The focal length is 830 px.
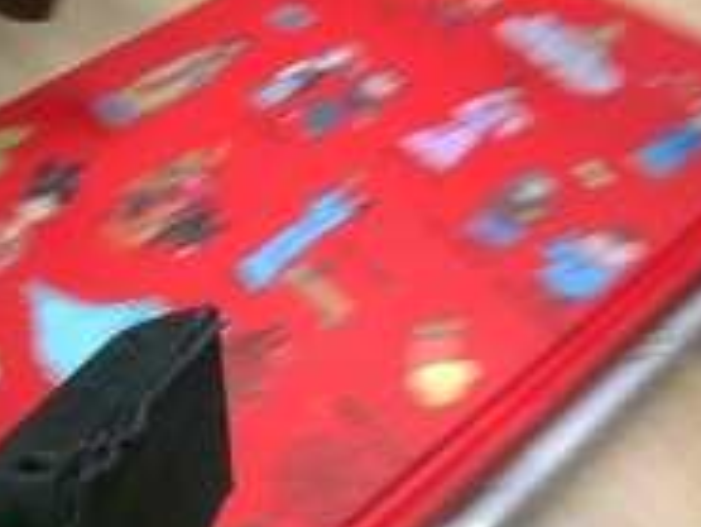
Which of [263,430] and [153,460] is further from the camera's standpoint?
[263,430]

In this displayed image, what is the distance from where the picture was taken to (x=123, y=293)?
186 mm

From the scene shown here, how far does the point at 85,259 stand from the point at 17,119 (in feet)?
0.206

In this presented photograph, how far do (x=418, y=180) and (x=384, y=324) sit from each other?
0.042 m

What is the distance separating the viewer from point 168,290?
7.25 inches

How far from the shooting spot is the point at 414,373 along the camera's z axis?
15.9cm

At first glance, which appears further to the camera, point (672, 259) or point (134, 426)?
point (672, 259)

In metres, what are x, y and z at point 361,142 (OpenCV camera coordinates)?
(0.004, -0.030, 0.205)

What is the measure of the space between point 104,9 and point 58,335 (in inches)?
6.56

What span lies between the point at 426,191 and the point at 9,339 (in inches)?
3.76

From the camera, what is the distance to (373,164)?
0.652ft

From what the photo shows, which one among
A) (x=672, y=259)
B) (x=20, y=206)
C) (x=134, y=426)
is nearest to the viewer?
(x=134, y=426)

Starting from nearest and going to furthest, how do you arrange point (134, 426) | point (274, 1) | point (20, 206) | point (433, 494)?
point (134, 426) → point (433, 494) → point (20, 206) → point (274, 1)

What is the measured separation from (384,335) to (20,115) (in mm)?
131

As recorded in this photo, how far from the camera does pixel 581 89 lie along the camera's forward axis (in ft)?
0.672

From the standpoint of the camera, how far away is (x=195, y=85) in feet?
0.763

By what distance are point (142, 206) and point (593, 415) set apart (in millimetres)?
115

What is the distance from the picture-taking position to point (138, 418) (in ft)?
0.249

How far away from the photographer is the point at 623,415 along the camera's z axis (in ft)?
0.572

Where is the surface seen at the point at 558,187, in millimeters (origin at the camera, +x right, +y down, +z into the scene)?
(48, -17, 183)

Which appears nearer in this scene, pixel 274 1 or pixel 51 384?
pixel 51 384

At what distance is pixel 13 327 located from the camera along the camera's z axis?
186 millimetres

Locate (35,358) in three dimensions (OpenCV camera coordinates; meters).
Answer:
(-0.064, 0.020, 0.179)
